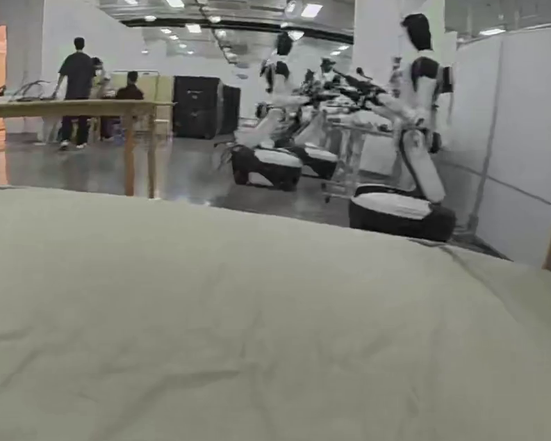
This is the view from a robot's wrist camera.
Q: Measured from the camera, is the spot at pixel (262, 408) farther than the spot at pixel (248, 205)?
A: No.
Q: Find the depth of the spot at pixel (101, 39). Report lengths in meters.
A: 6.73 m.
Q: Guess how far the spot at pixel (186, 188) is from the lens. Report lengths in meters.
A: 3.63 m.
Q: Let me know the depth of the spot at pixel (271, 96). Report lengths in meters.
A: 3.74 m.
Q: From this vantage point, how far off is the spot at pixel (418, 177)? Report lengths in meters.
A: 2.57 m.
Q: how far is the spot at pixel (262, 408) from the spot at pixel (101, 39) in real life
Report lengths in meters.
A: 8.06 m.
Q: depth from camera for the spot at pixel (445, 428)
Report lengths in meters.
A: 0.35 m.
